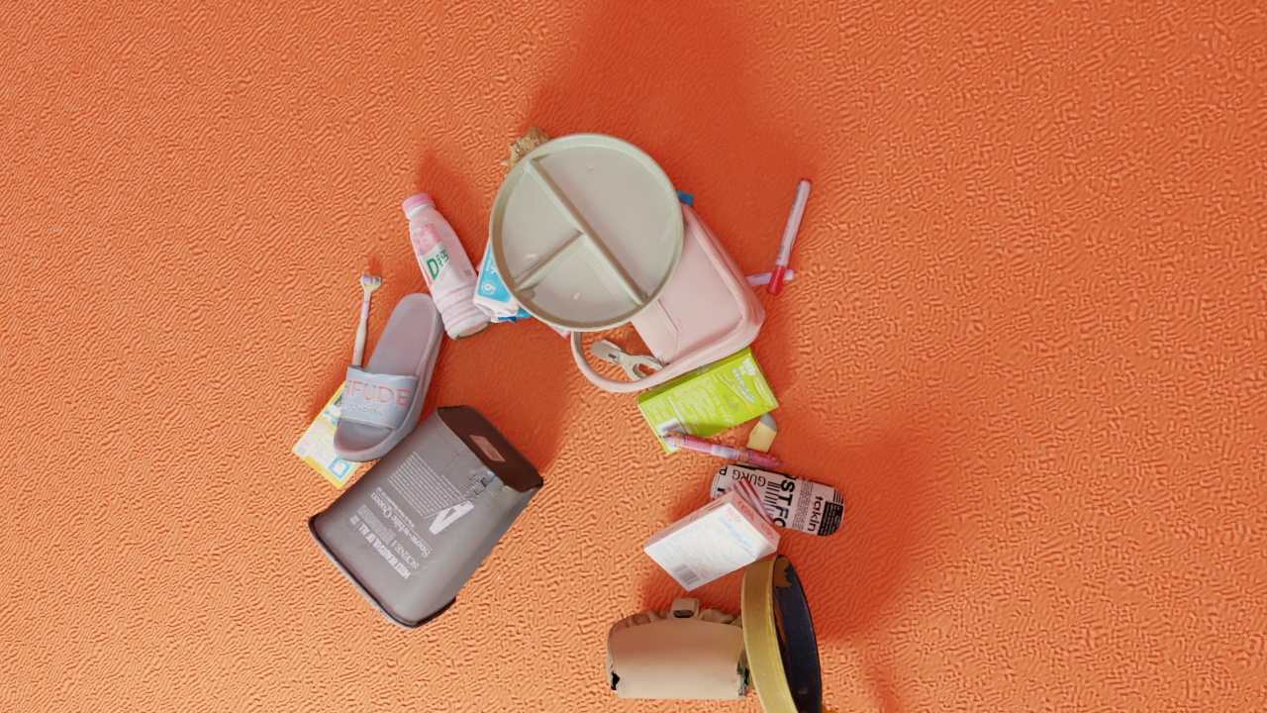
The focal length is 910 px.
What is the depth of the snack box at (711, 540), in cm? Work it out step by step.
Endpoints: (662, 570), (761, 514)
True size ≈ 14.0 cm
Size in pixels = √((761 - 662)² + (570 - 514)²) = 114 px
Depth = focal length × true size / size in pixels = 910 × 14.0 / 114 = 111.8 cm
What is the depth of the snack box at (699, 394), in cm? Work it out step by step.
Endpoints: (648, 425), (764, 376)
True size ≈ 15.6 cm
Size in pixels = √((764 - 648)² + (425 - 376)²) = 126 px
Depth = focal length × true size / size in pixels = 910 × 15.6 / 126 = 112.7 cm
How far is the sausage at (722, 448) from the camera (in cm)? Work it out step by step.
Endpoints: (664, 436), (780, 464)
True size ≈ 14.8 cm
Size in pixels = √((780 - 664)² + (464 - 436)²) = 119 px
Depth = focal length × true size / size in pixels = 910 × 14.8 / 119 = 113.2 cm
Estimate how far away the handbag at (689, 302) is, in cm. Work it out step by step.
Endpoints: (719, 239), (590, 383)
True size ≈ 23.5 cm
Size in pixels = √((719 - 590)² + (383 - 239)²) = 193 px
Depth = focal length × true size / size in pixels = 910 × 23.5 / 193 = 110.8 cm
